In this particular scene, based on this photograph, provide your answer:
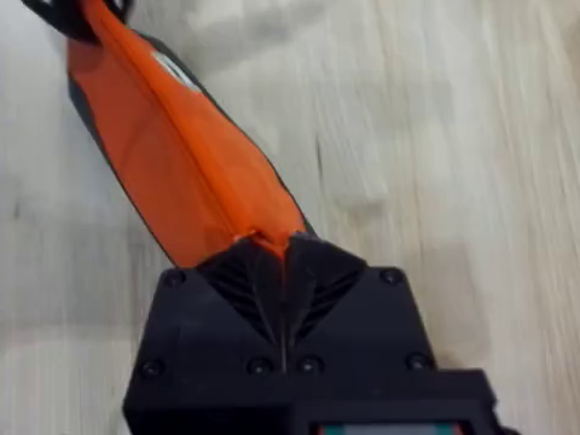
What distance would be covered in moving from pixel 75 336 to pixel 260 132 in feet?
0.605

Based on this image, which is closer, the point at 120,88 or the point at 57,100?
the point at 120,88

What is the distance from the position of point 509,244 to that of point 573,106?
119mm

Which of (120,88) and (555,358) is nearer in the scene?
(120,88)

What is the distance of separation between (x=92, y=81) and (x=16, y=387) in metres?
0.197

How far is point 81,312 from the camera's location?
287 millimetres

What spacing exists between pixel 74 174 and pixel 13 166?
4.3cm

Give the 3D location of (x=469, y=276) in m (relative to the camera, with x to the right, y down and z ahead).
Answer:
(0.122, 0.040, 0.304)

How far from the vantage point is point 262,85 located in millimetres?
323

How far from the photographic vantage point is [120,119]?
0.785 ft

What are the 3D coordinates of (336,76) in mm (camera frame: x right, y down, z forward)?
(34, -104, 327)

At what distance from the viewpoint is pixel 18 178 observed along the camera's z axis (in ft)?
0.989

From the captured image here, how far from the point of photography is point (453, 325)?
29.7 centimetres

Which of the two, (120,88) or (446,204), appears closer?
(120,88)

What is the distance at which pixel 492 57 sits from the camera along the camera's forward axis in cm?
33.6

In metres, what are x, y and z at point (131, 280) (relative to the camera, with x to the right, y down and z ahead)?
(-0.106, 0.042, 0.292)

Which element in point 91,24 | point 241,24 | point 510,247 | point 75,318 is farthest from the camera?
point 241,24

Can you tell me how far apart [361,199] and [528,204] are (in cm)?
11.8

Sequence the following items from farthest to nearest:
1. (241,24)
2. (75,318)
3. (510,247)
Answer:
(241,24) → (510,247) → (75,318)

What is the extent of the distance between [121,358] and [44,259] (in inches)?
3.33

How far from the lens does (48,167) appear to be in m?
0.304

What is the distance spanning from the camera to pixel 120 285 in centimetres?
29.1

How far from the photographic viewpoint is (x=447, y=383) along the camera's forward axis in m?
0.106
